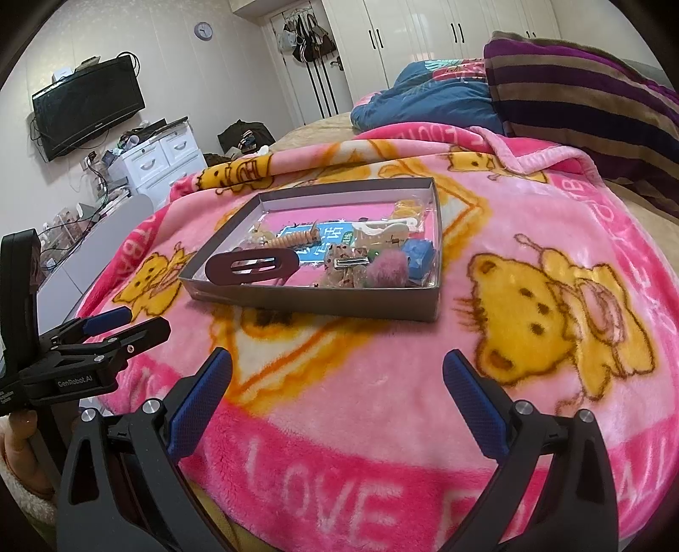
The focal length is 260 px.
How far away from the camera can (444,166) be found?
43.2 centimetres

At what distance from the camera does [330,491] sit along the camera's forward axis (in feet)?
0.43

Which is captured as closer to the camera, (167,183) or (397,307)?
(397,307)

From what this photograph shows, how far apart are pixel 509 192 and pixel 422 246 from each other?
227 millimetres

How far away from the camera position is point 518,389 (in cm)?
13.9

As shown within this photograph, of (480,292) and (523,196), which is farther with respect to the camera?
(523,196)

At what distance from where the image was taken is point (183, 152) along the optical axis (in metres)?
1.27

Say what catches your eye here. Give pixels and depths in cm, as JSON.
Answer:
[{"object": "silver metal clip", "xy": [353, 263], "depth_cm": 24.5}]

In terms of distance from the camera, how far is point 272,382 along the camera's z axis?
202 millimetres

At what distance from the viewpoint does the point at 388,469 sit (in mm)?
131

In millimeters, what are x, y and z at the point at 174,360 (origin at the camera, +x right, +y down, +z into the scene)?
(-181, 88, 236)

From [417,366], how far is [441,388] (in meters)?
0.03

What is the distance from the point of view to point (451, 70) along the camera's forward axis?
1.503 feet

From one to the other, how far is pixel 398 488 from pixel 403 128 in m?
0.62

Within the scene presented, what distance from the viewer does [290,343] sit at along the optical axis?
227 millimetres

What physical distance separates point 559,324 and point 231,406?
29.0 centimetres

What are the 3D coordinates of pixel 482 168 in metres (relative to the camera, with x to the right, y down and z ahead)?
(0.272, -0.211, 0.404)

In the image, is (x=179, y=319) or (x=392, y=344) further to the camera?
(x=179, y=319)
